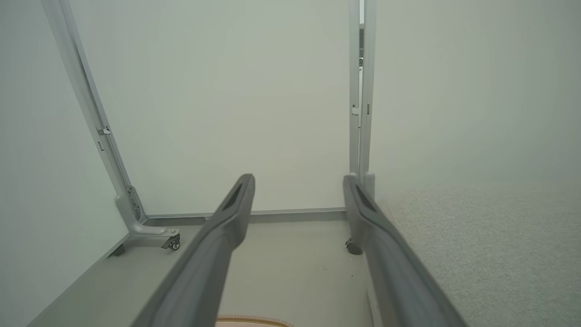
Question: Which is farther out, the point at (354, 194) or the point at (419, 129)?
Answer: the point at (419, 129)

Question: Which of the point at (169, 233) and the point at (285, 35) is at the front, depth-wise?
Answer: the point at (285, 35)

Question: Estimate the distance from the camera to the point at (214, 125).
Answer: approximately 33.9 inches

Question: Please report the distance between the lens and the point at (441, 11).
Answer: approximately 26.1 inches

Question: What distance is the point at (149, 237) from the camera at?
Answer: approximately 35.6 inches

